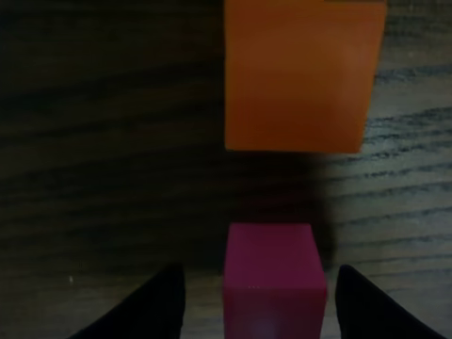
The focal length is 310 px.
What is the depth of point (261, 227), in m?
0.095
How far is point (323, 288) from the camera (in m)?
0.073
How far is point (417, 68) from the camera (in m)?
0.078
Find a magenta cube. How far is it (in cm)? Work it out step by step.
Location: (275, 273)
Opposite edges: (223, 281), (325, 281)
Size in pixels = 325 - 223 = 102 px
Real size ≈ 2.5 cm
Depth = focal length * real size / size in pixels = 310 * 2.5 / 102 = 7.6 cm
